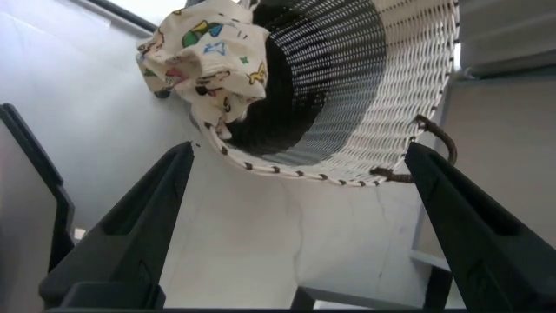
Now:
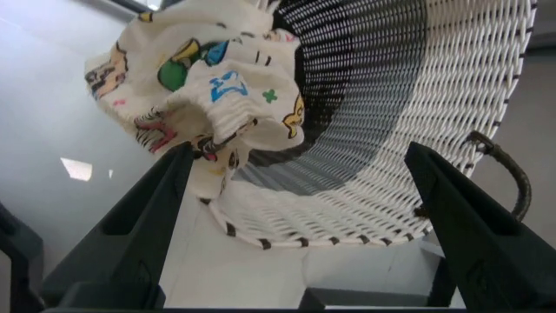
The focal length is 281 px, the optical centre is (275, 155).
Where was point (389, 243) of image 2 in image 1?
[344, 183]
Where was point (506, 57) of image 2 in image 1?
[441, 62]
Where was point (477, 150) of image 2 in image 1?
[419, 127]
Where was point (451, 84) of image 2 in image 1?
[404, 85]
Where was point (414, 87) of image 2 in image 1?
[378, 89]
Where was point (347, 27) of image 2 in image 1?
[325, 47]
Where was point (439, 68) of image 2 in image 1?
[395, 74]
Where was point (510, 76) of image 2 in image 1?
[443, 74]
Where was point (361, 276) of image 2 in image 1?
[352, 280]
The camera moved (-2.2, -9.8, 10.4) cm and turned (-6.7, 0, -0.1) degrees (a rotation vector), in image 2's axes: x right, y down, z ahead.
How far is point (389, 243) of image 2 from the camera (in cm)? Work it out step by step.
Match in image 1: (344, 183)
Lens distortion: small
Corrected for the turn = (344, 183) rotated by (6.7, 0, 0.1) degrees = (344, 150)
Shift in y = 150 − 243 = -93 px
Pixels from centre = 150 − 155 = -5 px
Depth = (focal length × move down − pixels from centre × move ahead) / shift = (281 × (-9.8) − (-5) × 10.4) / (-93) = (-2753.8 − (-52)) / (-93) = -2701.8 / (-93) = 29.1 cm
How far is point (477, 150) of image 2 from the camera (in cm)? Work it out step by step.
Match in image 1: (419, 127)
Lens distortion: small
Corrected for the turn = (419, 127) rotated by (6.7, 0, 0.1) degrees = (422, 94)
Shift in y = 94 − 150 = -56 px
Pixels from centre = 94 − 155 = -61 px
Depth = (focal length × move down − pixels from centre × move ahead) / shift = (281 × (-9.8) − (-61) × 10.4) / (-56) = (-2753.8 − (-634.4)) / (-56) = -2119.4 / (-56) = 37.8 cm
